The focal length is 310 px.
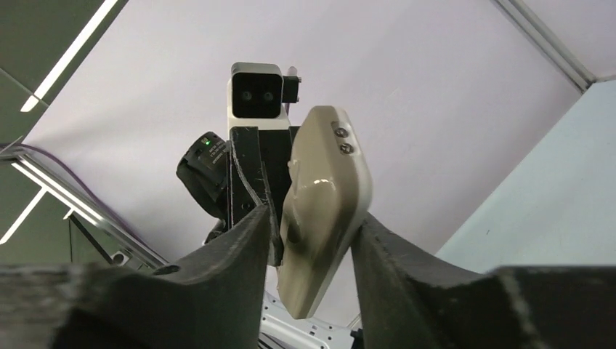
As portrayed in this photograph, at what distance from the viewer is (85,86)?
2.400 ft

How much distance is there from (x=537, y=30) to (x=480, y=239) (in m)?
0.52

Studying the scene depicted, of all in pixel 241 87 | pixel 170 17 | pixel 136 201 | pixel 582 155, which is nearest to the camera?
pixel 241 87

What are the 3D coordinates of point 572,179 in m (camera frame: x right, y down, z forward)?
(0.487, 0.006, 0.575)

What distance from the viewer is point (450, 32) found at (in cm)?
74.1

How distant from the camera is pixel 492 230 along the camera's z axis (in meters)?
0.66

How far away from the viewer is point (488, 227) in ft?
2.19

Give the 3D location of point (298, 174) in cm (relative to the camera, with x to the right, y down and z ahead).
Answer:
(-0.4, -0.1, 12.0)

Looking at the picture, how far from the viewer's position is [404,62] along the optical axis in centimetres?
74.8

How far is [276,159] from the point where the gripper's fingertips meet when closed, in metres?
0.11

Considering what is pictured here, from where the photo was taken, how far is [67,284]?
33mm

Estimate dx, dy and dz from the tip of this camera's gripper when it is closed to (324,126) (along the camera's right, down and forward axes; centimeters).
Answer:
(0.5, -3.4, -3.9)

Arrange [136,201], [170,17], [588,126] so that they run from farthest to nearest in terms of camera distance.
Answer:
[136,201] → [170,17] → [588,126]

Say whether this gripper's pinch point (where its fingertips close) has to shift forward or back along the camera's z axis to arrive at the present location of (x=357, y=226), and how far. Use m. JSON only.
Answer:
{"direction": "back", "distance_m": 0.041}

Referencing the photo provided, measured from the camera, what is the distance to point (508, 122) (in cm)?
77.6

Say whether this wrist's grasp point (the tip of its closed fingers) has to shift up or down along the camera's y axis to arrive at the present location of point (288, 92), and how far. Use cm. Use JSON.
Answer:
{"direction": "up", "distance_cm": 9.0}

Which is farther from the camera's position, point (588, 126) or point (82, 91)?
point (82, 91)

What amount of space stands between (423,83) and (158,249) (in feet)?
2.57

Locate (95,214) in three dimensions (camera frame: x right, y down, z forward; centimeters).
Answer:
(-52.3, 9.3, 75.4)

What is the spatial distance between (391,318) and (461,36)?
2.772 feet

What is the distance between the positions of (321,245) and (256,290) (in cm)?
2.7

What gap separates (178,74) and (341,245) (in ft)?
2.46

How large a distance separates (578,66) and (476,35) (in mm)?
252

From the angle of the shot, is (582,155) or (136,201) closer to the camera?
(582,155)

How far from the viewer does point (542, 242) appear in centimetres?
53.3

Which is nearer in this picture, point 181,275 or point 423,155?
point 181,275

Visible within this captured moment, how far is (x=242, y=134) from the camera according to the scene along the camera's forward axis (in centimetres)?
23.9
